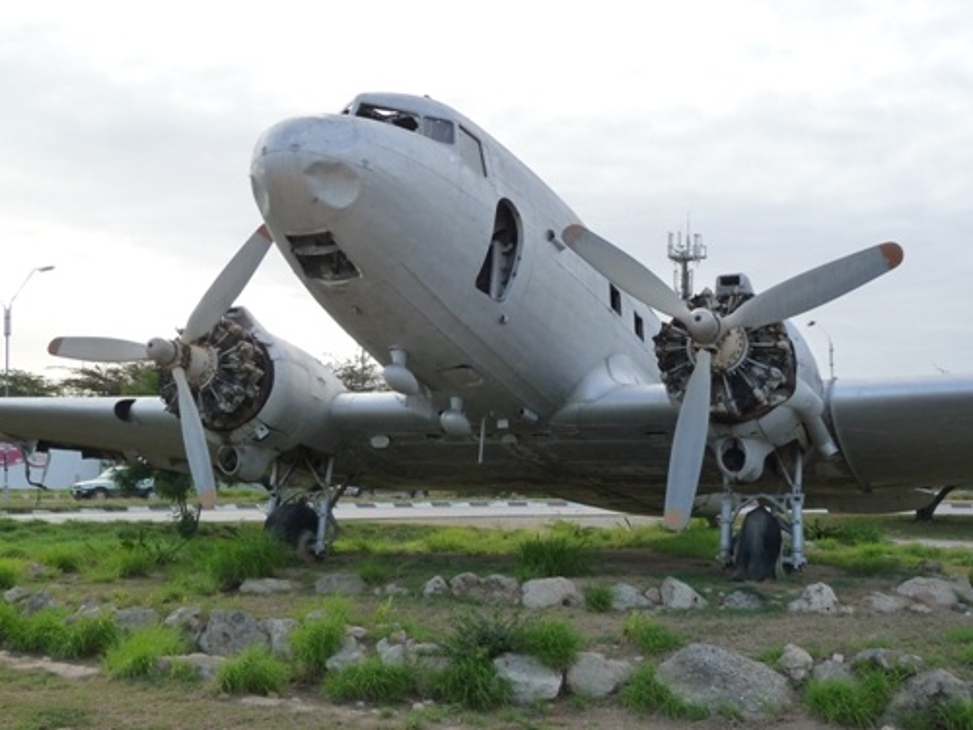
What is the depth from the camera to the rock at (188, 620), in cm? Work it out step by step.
Opposite edges: (171, 612), (204, 628)
Real size parallel to the image plane ≈ 28.0 cm
Size in the image = √((204 − 171)² + (628 − 612)²) = 37 px
Focal length ≈ 1070 px
Distance = focal length × real size ÷ size in the image = 1070 × 28.0 ÷ 37 = 809.7 cm
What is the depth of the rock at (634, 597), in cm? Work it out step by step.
Opposite edges: (611, 603), (653, 603)
Real size parallel to the image plane ≈ 36.0 cm
Size in the image = 653 − 611 = 42 px
Distance = focal length × real size ÷ size in the image = 1070 × 36.0 ÷ 42 = 917.1 cm
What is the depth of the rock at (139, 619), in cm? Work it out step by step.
Opposite edges: (115, 621), (158, 614)
Real size parallel to the image plane ≈ 33.8 cm
Size in the image = √((158 − 115)² + (621 − 614)²) = 44 px
Distance = focal length × real size ÷ size in the image = 1070 × 33.8 ÷ 44 = 822.0 cm
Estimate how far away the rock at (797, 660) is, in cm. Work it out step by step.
Opposite edges: (779, 655), (811, 670)
Real size parallel to the image plane ≈ 22.2 cm
Size in the image = √((811 − 779)² + (670 − 655)²) = 35 px
Distance = focal length × real size ÷ size in the image = 1070 × 22.2 ÷ 35 = 678.7 cm
